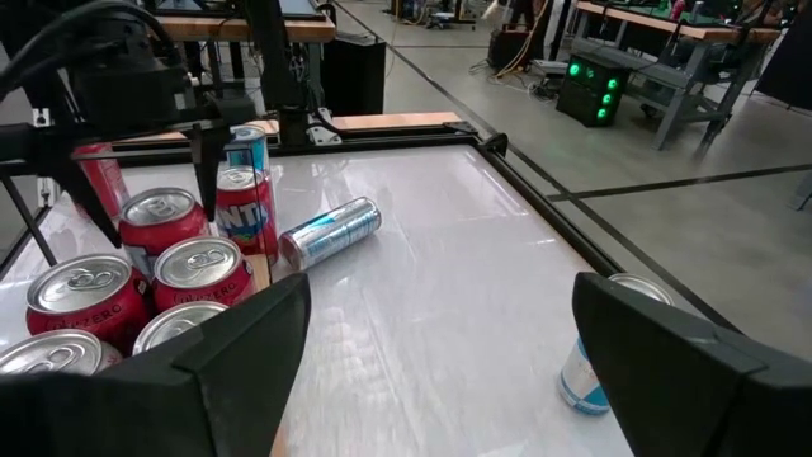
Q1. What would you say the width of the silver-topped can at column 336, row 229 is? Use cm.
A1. 5.1 centimetres

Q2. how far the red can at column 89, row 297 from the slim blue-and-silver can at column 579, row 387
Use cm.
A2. 38.9 centimetres

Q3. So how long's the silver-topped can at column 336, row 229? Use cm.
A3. 13.8 centimetres

